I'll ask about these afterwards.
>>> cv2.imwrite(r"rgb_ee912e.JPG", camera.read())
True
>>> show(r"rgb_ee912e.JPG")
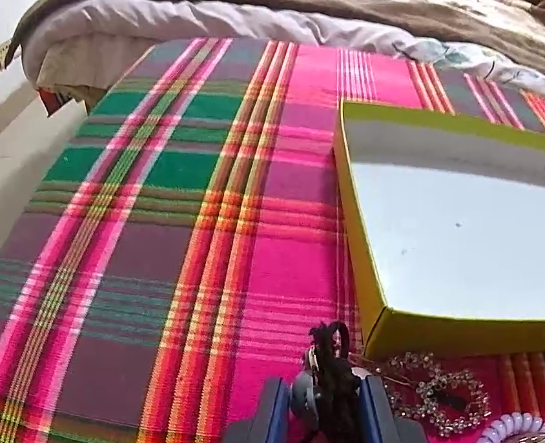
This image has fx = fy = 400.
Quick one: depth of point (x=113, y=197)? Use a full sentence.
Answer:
Relative to the camera, point (x=113, y=197) sits at a depth of 207 millimetres.
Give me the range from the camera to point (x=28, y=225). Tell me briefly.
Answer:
Point (x=28, y=225) sits 189 millimetres from the camera.
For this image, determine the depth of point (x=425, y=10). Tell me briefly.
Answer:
Along the camera's viewing axis, point (x=425, y=10) is 794 millimetres out.
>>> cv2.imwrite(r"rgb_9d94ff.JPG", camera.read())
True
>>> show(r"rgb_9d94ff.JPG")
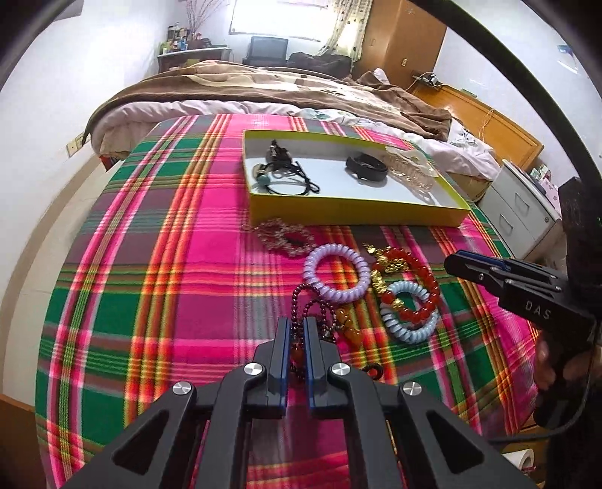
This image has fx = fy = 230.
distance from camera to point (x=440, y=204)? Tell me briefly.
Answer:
The distance from the camera to point (x=440, y=204) is 291 millimetres.
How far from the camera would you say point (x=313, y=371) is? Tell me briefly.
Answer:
The distance between the lens and point (x=313, y=371) is 84 millimetres.
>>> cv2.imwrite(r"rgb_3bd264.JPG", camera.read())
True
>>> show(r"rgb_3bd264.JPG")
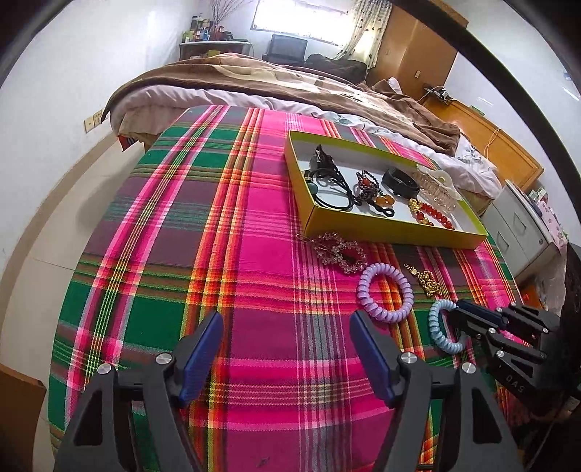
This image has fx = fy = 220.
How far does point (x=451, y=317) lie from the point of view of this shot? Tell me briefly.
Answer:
The camera sees point (x=451, y=317) at a depth of 157 millimetres.
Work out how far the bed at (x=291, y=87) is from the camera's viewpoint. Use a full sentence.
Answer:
The camera sees the bed at (x=291, y=87) at a depth of 760 millimetres.
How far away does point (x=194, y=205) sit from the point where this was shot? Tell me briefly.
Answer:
The z-distance from the camera to point (x=194, y=205) is 179 millimetres.
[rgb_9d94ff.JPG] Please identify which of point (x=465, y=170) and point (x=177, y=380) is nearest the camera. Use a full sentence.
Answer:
For point (x=465, y=170) versus point (x=177, y=380), closer to the camera is point (x=177, y=380).
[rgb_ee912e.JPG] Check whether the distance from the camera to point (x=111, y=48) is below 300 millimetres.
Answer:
no
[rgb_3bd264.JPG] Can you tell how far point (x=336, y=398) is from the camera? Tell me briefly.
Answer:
From the lens, point (x=336, y=398) is about 111 millimetres away.
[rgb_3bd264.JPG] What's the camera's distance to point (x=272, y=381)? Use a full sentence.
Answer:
The distance from the camera to point (x=272, y=381) comes out to 111 millimetres.
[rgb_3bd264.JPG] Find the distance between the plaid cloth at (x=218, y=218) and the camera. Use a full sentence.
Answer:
The z-distance from the camera to the plaid cloth at (x=218, y=218) is 177 millimetres.
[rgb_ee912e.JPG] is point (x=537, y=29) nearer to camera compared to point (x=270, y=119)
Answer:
no
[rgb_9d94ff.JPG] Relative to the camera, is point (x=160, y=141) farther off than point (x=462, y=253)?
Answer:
yes
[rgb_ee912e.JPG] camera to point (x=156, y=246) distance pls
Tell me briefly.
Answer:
The range from the camera to point (x=156, y=246) is 183 millimetres.
